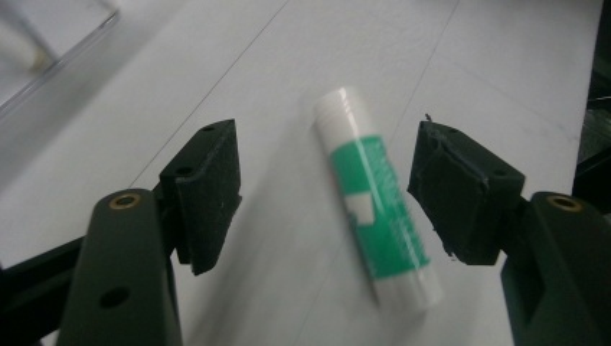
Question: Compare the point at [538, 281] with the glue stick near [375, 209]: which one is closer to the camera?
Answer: point at [538, 281]

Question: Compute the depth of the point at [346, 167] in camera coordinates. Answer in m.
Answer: 0.134

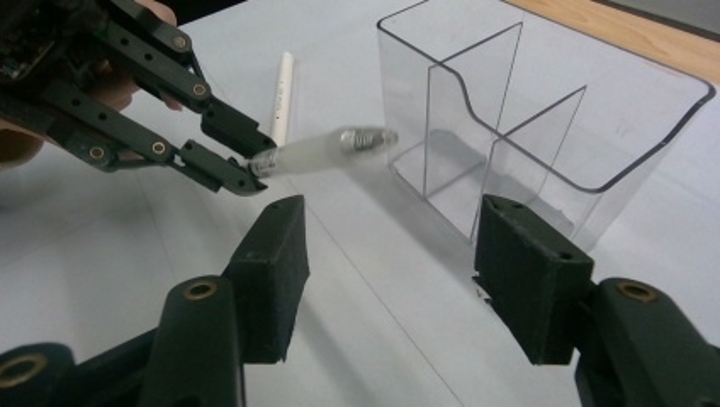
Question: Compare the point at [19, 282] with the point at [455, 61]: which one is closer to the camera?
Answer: point at [455, 61]

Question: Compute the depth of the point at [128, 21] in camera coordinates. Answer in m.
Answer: 0.157

